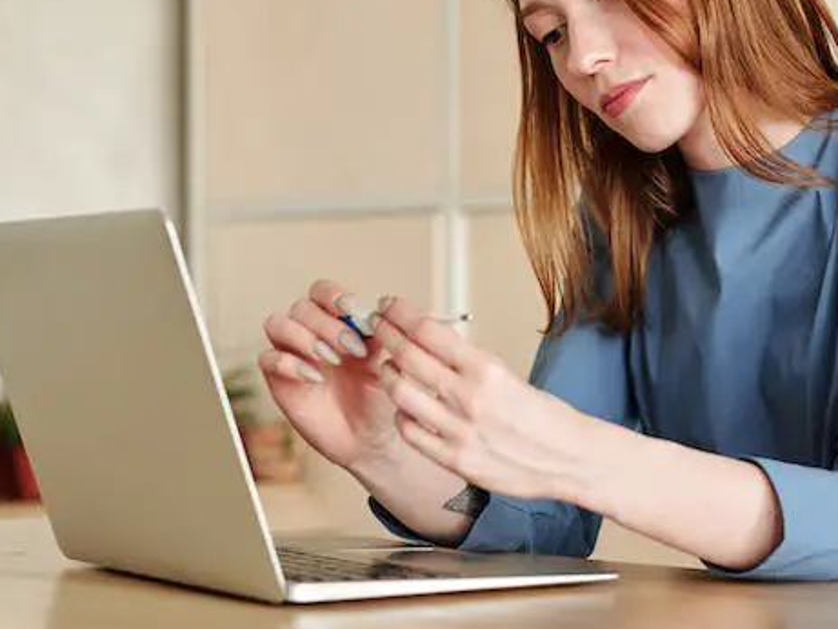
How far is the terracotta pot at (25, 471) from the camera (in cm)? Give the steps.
Opposite edges: (15, 445), (31, 502)
Real size ≈ 10.1 cm
Size in the image = √((31 − 15)² + (502 − 445)²) = 59 px
Focal length ≈ 2110 px
Depth = focal length × real size / size in the image = 2110 × 10.1 / 59 = 361.2 cm
